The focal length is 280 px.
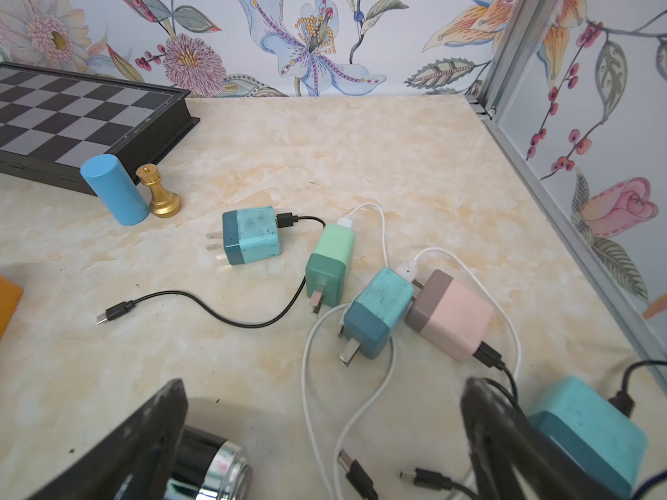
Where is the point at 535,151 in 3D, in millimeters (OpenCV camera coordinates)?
(283, -130, 399)

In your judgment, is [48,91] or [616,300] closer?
[616,300]

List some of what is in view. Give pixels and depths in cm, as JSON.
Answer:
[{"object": "teal charger", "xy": [251, 235], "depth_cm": 22.9}, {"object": "black shaver", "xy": [208, 463], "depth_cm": 13.8}]

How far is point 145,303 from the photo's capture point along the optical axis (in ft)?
0.72

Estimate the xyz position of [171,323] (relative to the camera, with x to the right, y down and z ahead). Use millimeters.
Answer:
(-125, 52, 212)

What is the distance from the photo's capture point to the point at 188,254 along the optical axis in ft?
0.82

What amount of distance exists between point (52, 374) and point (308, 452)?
0.596 feet

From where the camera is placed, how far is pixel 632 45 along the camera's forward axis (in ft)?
0.93

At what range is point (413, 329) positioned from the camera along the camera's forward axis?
21.3 cm

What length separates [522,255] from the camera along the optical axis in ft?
0.85

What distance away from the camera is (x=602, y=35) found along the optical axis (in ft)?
1.01

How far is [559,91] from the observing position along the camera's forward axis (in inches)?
14.22

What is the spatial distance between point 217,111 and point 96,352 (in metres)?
0.32

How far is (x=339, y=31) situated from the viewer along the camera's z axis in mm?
390

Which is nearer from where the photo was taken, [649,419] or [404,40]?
[649,419]

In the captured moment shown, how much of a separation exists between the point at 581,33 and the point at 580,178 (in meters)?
0.16

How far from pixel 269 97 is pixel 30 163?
293mm

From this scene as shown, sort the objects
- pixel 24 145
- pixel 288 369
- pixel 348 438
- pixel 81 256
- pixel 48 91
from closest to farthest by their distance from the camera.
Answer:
1. pixel 348 438
2. pixel 288 369
3. pixel 81 256
4. pixel 24 145
5. pixel 48 91
